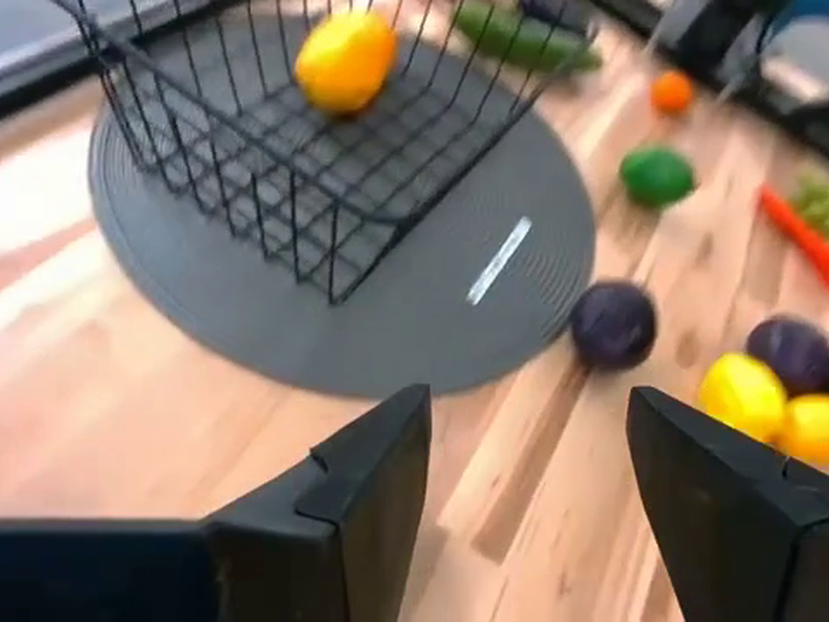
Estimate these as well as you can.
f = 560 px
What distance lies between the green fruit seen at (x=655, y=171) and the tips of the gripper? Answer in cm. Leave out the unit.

43.1

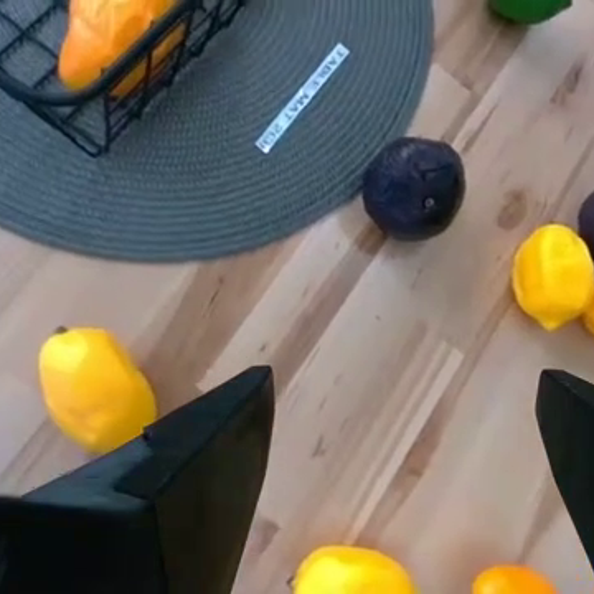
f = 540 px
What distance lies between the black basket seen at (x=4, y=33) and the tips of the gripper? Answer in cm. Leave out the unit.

34.3

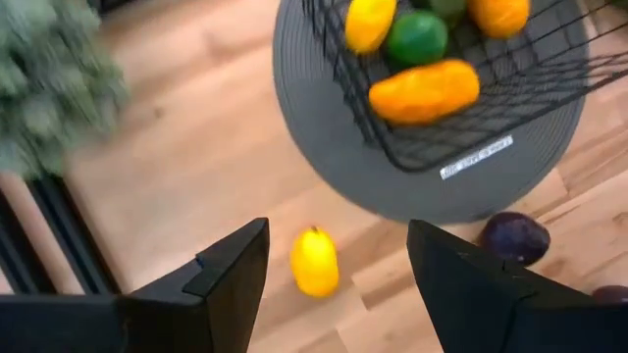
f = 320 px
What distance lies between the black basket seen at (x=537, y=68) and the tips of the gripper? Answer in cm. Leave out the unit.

39.1

